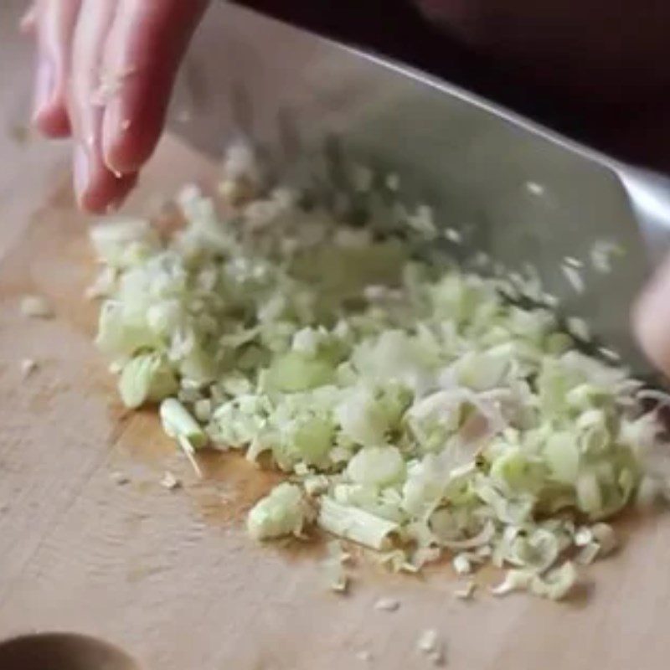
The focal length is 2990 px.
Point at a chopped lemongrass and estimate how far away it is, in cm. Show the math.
Pixel: (355, 524)
Endpoints: (319, 511), (389, 538)
Apparent size = √((389 - 319)² + (538 - 511)²) = 75 px
Real size ≈ 1.6 cm
Distance from the camera = focal length × real size / apparent size = 2990 × 1.6 / 75 = 63.8 cm
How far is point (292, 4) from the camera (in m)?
0.715
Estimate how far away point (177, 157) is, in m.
0.718
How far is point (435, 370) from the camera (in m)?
0.659
